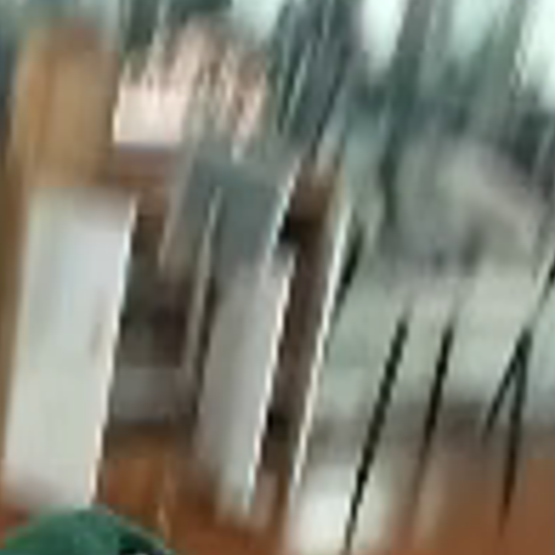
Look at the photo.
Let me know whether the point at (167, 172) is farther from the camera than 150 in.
No

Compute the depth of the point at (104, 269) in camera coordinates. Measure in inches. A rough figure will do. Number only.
80

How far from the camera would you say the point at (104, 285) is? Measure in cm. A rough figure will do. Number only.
203

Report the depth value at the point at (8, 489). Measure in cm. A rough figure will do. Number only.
213

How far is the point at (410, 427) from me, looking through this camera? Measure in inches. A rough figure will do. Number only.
102

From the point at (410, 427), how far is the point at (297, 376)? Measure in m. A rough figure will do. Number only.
0.37

